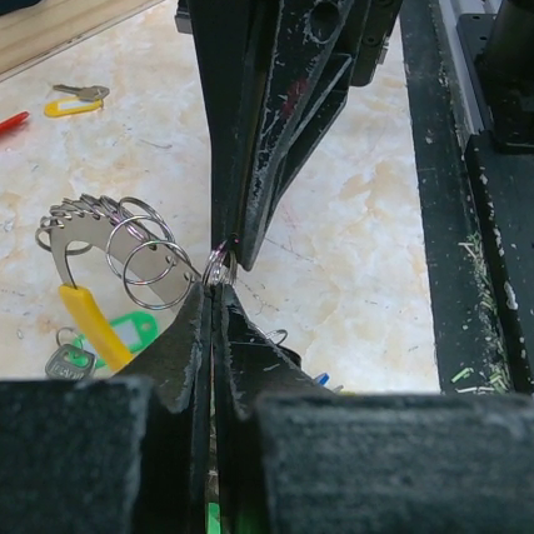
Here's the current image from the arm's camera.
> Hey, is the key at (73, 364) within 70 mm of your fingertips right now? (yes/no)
No
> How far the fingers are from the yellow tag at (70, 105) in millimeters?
Around 314 mm
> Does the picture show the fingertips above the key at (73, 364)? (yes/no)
Yes
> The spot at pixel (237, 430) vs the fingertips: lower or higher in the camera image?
Lower
